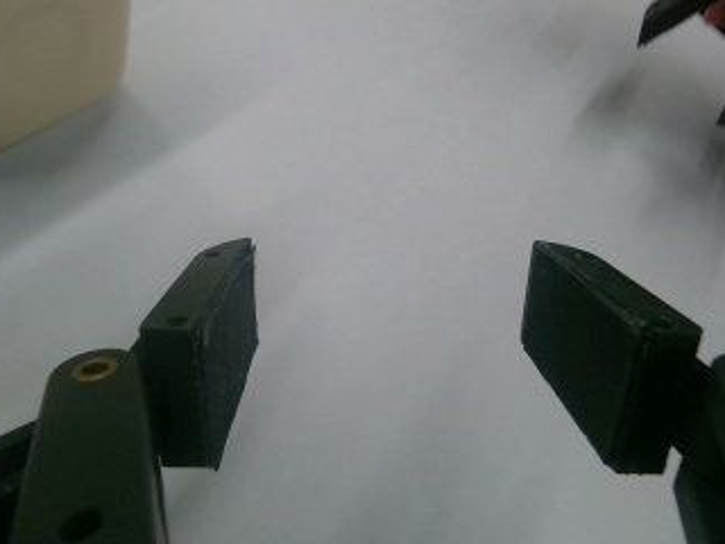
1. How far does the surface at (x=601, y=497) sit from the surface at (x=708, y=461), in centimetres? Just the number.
15.3
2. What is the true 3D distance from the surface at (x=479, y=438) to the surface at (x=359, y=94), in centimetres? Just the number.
16.4
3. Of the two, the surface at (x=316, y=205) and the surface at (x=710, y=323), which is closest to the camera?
surface at (x=316, y=205)
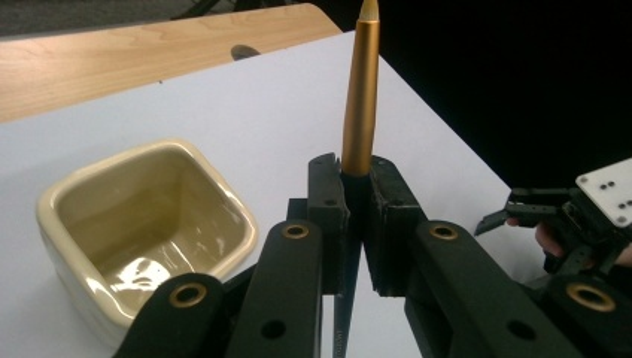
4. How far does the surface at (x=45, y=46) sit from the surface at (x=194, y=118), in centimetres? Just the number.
15.8
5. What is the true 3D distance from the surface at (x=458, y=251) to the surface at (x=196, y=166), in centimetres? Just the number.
15.4
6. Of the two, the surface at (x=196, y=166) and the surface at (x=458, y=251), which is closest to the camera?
surface at (x=458, y=251)
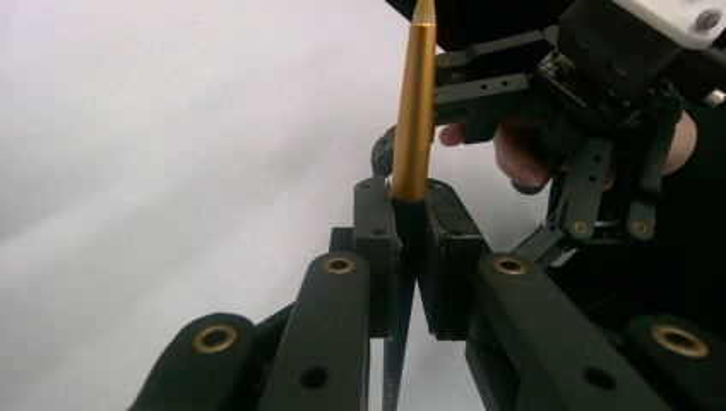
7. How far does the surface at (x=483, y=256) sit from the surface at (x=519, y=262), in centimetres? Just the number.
0.7
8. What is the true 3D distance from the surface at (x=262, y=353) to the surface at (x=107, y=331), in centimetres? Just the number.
12.6
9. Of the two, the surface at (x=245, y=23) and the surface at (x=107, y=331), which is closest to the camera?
surface at (x=107, y=331)
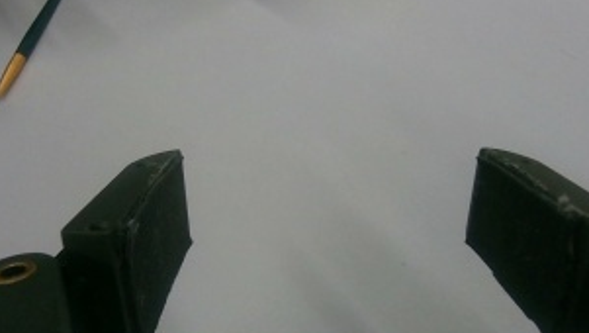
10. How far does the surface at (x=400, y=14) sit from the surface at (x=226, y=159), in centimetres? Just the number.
15.0
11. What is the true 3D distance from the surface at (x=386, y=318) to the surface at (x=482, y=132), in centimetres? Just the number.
10.7
